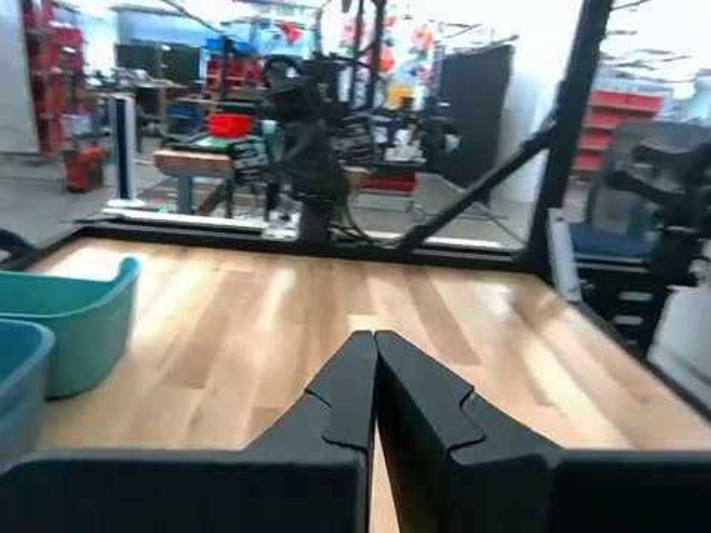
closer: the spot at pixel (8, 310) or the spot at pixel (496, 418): The spot at pixel (496, 418).
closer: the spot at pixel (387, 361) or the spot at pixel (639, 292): The spot at pixel (387, 361).
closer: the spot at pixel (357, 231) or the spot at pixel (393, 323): The spot at pixel (393, 323).
